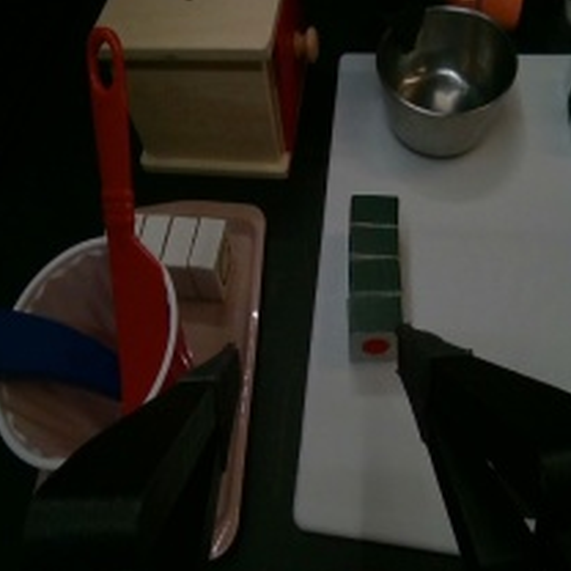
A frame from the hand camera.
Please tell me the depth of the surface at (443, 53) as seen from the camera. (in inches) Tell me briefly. From the viewpoint of this photo, the surface at (443, 53) is 14.6 inches away.
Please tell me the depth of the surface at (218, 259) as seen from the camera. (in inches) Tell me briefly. From the viewpoint of this photo, the surface at (218, 259) is 12.1 inches away.
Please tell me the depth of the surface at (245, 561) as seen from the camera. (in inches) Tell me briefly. From the viewpoint of this photo, the surface at (245, 561) is 10.1 inches away.
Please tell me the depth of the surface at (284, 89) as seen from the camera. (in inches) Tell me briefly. From the viewpoint of this photo, the surface at (284, 89) is 13.4 inches away.
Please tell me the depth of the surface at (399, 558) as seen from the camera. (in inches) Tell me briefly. From the viewpoint of this photo, the surface at (399, 558) is 9.6 inches away.
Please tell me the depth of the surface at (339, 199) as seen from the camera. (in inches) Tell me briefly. From the viewpoint of this photo, the surface at (339, 199) is 13.6 inches away.
